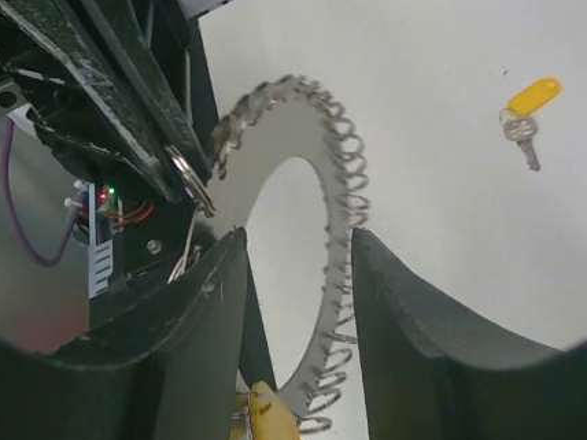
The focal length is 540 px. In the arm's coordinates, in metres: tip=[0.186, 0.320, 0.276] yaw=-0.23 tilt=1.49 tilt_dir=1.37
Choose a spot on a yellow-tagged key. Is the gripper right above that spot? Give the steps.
Yellow-tagged key: at (543, 91)
Going straight down, the gripper lands at: (439, 418)
Offset right in the image ≈ 0.122 m
Offset up in the image ≈ 0.246 m
Image right, in the arm's axes = (cos(yaw), sin(yaw)) = (cos(-0.23), sin(-0.23)) = (0.974, -0.228)
Image up, in the arm's axes = (-sin(yaw), cos(yaw)) = (0.228, 0.974)
Move = offset right × image right + offset up × image up = 0.122 × (0.974, -0.228) + 0.246 × (0.228, 0.974) = (0.175, 0.212) m
Goal = tip + move = (0.186, 0.320) + (0.175, 0.212) = (0.361, 0.532) m
Length of the move = √(0.175² + 0.212²) = 0.275 m
Lined up (within 0.02 m)? 0.275 ≥ 0.02, so no
